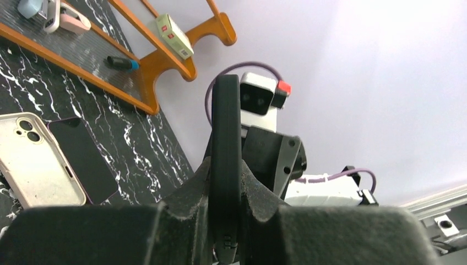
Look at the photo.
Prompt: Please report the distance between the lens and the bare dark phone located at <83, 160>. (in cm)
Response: 38 cm

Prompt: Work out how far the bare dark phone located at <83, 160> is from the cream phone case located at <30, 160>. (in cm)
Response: 8 cm

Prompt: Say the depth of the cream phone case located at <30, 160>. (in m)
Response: 0.31 m

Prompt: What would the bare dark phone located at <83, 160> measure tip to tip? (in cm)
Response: 15 cm

